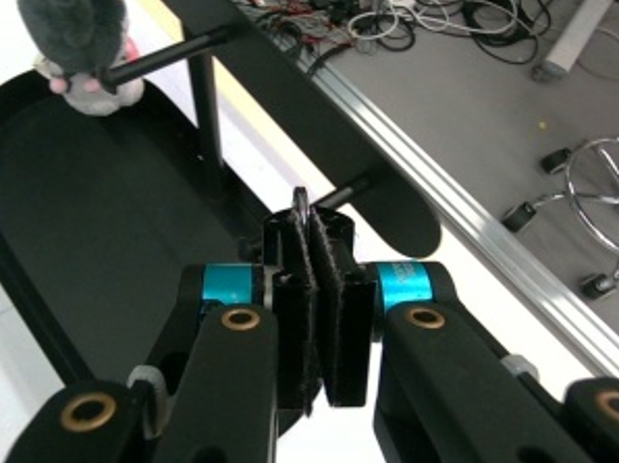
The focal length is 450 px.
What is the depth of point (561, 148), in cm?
117.3
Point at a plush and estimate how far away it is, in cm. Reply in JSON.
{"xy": [71, 11], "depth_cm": 20.4}
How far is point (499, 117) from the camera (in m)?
1.206
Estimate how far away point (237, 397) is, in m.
0.056
